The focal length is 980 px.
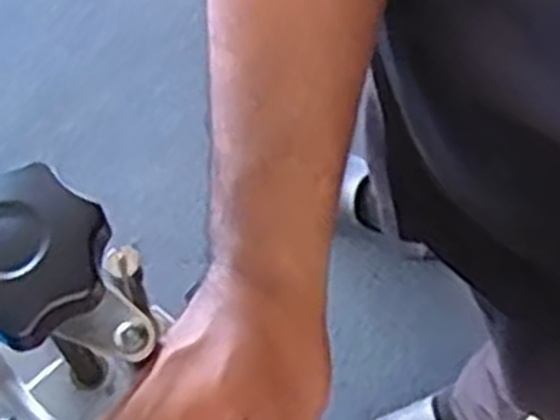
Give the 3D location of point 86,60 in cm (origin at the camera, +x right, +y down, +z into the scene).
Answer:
(-31.2, -24.1, 160.0)

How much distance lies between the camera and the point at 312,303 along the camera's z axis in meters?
0.40

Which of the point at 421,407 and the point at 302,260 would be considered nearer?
the point at 302,260

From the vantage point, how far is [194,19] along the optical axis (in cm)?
160.7

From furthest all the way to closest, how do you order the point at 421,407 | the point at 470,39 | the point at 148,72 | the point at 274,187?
the point at 148,72, the point at 421,407, the point at 274,187, the point at 470,39

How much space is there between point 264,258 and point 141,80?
4.018 feet

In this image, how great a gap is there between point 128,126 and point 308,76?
3.944 feet

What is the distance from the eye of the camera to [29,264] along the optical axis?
0.36 meters

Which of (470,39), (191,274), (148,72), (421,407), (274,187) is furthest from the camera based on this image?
(148,72)

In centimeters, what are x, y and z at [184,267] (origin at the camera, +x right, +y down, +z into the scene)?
(-14.0, 8.4, 143.8)

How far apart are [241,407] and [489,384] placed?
706mm

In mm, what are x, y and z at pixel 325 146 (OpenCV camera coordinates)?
(18, -25, 396)

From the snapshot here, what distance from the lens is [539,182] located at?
39.7 centimetres

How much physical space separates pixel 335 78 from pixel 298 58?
0.058ft

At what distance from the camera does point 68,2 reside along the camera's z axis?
163.2 centimetres

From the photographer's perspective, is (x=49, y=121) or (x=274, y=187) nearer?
(x=274, y=187)

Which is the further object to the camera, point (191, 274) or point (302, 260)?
point (191, 274)

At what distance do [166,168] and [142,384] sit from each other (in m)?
1.14

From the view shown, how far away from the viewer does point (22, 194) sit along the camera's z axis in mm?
379

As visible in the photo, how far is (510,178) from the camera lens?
0.41 meters

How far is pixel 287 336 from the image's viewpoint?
1.292ft

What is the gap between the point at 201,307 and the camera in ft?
1.33

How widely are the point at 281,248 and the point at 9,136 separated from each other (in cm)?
124.9
